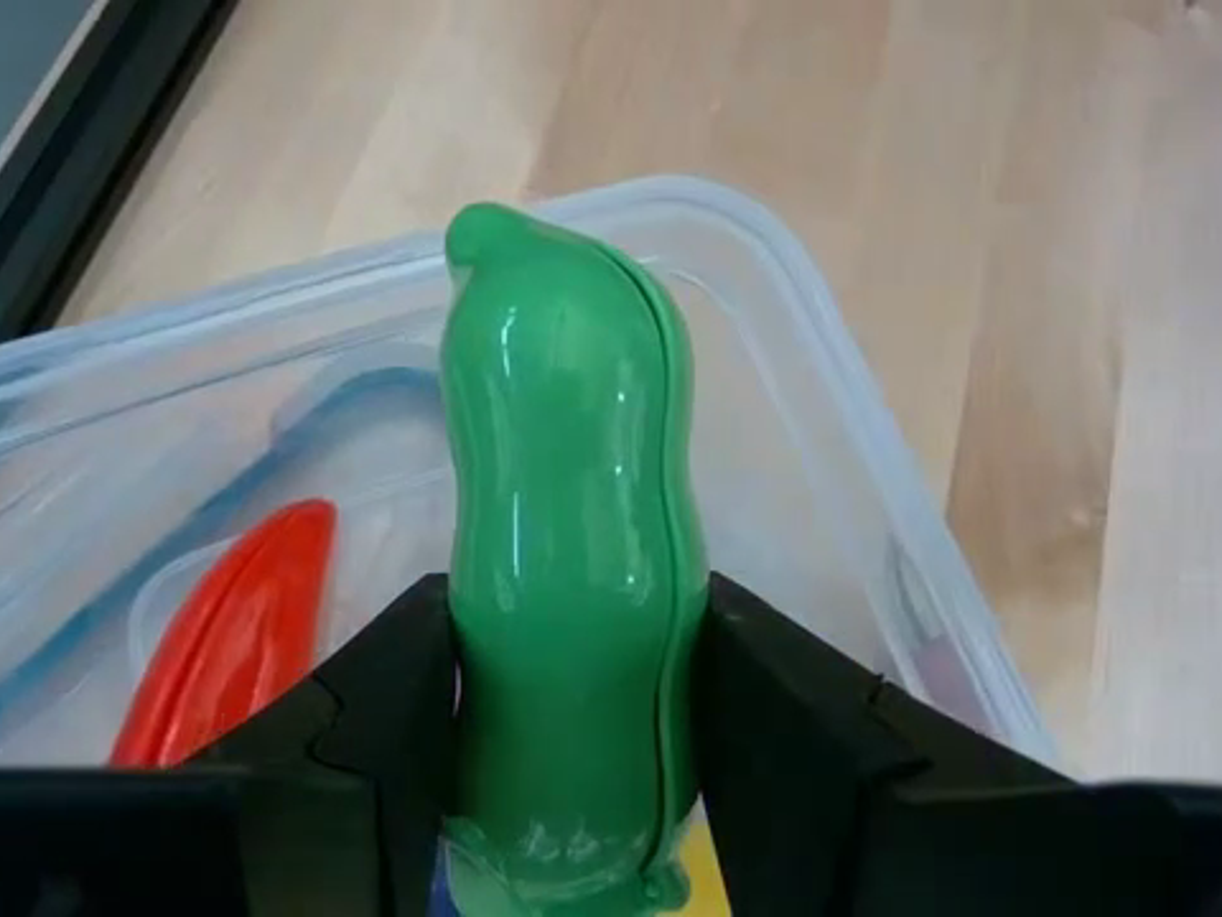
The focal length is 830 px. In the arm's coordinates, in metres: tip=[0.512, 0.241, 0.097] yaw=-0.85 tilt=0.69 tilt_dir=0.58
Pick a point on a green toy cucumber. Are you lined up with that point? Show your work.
Green toy cucumber: at (579, 559)
Going straight down, the gripper lands at: (570, 611)
Error right in the picture ≈ -0.005 m
Error up in the picture ≈ 0.000 m
Picture right, in the arm's axes = (cos(yaw), sin(yaw)) = (cos(-0.85), sin(-0.85)) = (0.660, -0.751)
Picture up, in the arm's axes = (-sin(yaw), cos(yaw)) = (0.751, 0.660)
Move = error right × picture right + error up × picture up = -0.005 × (0.660, -0.751) + 0.000 × (0.751, 0.660) = (-0.003, 0.004) m
Goal = tip + move = (0.512, 0.241) + (-0.003, 0.004) = (0.509, 0.245) m
Length of the move = √((-0.003)² + 0.004²) = 0.005 m
Lined up (within 0.02 m)? 0.005 < 0.02, so yes
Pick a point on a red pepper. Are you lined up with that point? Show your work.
Red pepper: at (235, 648)
Going straight down, the gripper lands at: (570, 611)
Error right in the picture ≈ -0.054 m
Error up in the picture ≈ 0.001 m
Picture right, in the arm's axes = (cos(yaw), sin(yaw)) = (cos(-0.85), sin(-0.85)) = (0.660, -0.751)
Picture up, in the arm's axes = (-sin(yaw), cos(yaw)) = (0.751, 0.660)
Move = error right × picture right + error up × picture up = -0.054 × (0.660, -0.751) + 0.001 × (0.751, 0.660) = (-0.035, 0.041) m
Goal = tip + move = (0.512, 0.241) + (-0.035, 0.041) = (0.477, 0.282) m
Length of the move = √((-0.035)² + 0.041²) = 0.054 m
Lined up (within 0.02 m)? 0.054 ≥ 0.02, so no
